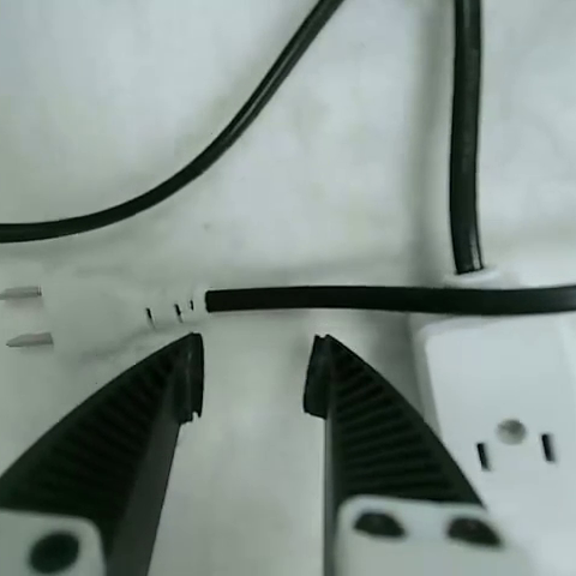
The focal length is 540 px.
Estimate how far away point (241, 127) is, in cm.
11.3
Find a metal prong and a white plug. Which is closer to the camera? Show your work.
Metal prong: at (28, 341), depth ≈ 14.7 cm
White plug: at (96, 312), depth ≈ 12.7 cm
Compare the depths: 12.7 < 14.7
Closer to the camera: white plug
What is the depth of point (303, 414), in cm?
13.7
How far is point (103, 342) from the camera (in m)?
0.13
